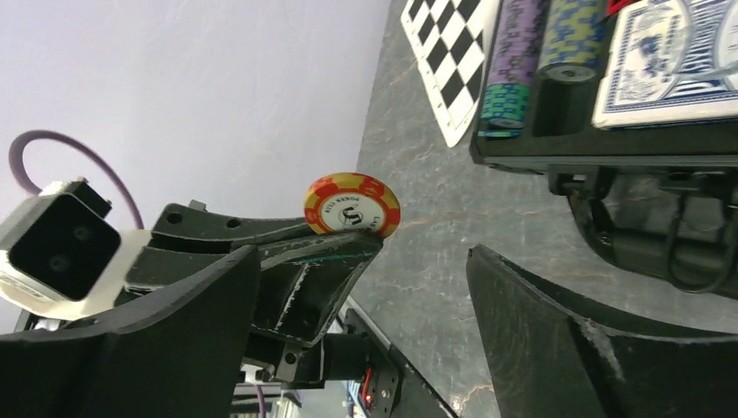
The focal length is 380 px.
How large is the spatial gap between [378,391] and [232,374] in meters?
0.408

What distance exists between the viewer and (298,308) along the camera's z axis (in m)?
0.194

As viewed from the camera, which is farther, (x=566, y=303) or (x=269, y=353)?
(x=269, y=353)

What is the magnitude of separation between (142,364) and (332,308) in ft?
0.412

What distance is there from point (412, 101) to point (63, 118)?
559 mm

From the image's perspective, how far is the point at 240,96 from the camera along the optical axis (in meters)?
0.692

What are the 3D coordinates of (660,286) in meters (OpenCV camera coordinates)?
(0.171, 0.045, 0.217)

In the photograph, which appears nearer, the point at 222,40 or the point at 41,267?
the point at 41,267

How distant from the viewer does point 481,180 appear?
38.0 centimetres

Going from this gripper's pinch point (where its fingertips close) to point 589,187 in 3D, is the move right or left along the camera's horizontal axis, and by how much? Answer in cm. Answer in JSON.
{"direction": "right", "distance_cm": 13.0}

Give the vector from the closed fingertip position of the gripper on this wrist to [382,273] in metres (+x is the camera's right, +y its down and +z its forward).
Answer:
(0.024, 0.076, 0.401)

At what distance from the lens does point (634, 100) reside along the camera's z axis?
0.189 meters

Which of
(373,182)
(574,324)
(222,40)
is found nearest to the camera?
(574,324)

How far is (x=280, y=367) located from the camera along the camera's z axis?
0.644 feet

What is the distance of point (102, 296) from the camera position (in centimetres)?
18.0

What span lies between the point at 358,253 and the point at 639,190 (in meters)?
0.193

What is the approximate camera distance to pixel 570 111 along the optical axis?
25.8cm

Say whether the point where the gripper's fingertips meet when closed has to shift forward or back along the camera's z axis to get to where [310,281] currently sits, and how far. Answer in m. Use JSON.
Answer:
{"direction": "forward", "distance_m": 0.034}

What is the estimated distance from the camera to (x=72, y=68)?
0.596 meters

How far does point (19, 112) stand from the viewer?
58.2 centimetres

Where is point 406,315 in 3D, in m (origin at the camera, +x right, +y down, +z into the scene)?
(0.050, 0.132, 0.470)

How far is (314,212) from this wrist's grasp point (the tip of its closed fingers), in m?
0.026

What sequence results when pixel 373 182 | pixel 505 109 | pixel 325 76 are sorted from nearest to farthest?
pixel 373 182, pixel 505 109, pixel 325 76

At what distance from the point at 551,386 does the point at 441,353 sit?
1.079 ft

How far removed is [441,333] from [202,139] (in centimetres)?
53.8

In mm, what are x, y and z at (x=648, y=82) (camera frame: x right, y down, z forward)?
(139, -63, 184)

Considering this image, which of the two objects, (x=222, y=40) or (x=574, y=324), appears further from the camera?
(x=222, y=40)
